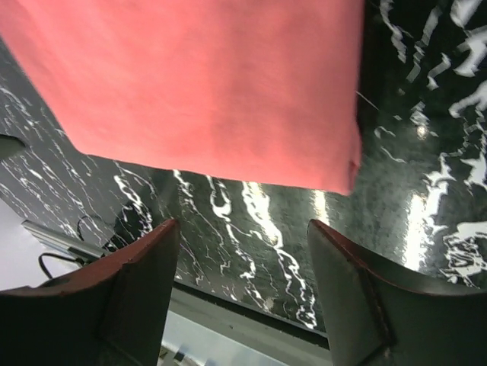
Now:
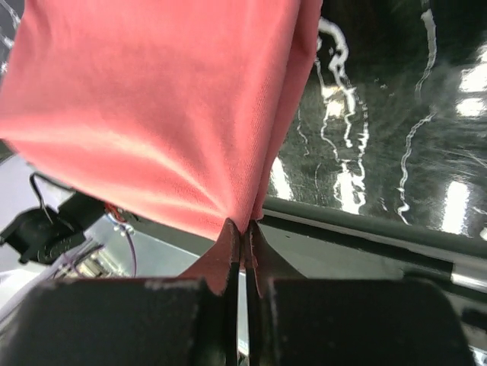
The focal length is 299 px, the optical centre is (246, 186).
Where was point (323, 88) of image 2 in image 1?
[286, 274]
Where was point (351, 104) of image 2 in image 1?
[303, 285]
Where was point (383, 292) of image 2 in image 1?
on the gripper
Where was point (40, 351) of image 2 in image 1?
on the gripper
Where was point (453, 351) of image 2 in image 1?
on the gripper
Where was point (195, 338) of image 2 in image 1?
on the gripper
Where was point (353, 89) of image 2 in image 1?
[304, 280]
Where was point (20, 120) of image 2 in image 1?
hidden
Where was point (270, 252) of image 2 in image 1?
on the gripper
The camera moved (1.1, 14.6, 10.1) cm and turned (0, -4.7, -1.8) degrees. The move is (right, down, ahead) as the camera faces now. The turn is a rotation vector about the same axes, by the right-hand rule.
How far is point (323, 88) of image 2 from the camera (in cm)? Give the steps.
Same point in image 1: (286, 274)
Lens distortion: small
Corrected for the turn = (286, 274) rotated by (0, 4.7, 1.8) degrees = (308, 277)
Disparity in y = 277 - 88 = 189 px
Pixels from centre = 277 - 186 = 91 px
Depth = (focal length × move down - pixels from centre × move ahead) / disparity = (299 × 14.6 - 91 × 10.1) / 189 = (4365.4 - 919.1) / 189 = 3446.3 / 189 = 18.2 cm
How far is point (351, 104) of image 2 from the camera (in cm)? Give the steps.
Same point in image 1: (303, 285)
Lens distortion: small
Corrected for the turn = (303, 285) rotated by (0, 4.7, 1.8) degrees = (326, 289)
Disparity in y = 289 - 104 = 185 px
Pixels from centre = 289 - 186 = 103 px
Depth = (focal length × move down - pixels from centre × move ahead) / disparity = (299 × 14.6 - 103 × 10.1) / 185 = (4365.4 - 1040.3) / 185 = 3325.1 / 185 = 18.0 cm
